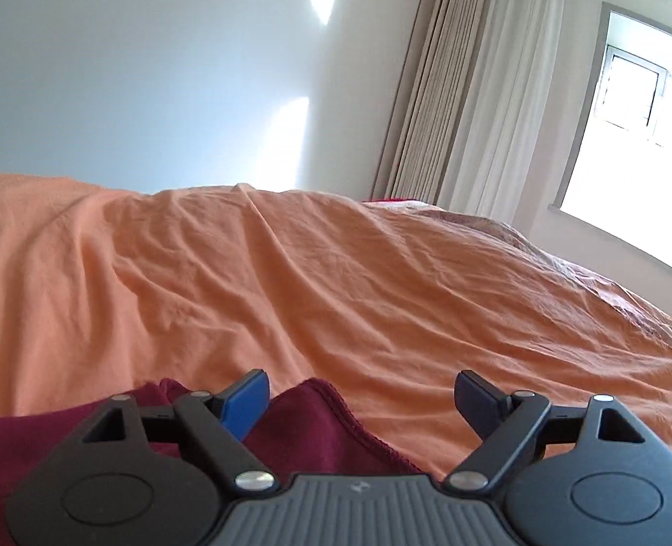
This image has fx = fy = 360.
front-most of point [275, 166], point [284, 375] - point [284, 375]
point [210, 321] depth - 0.30 metres
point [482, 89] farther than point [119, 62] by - 1.13 metres
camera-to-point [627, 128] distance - 2.08 metres
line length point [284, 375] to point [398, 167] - 2.65 metres
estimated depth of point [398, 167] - 2.71 metres
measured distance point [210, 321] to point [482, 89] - 2.61 metres
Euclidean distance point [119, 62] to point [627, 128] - 3.39 metres
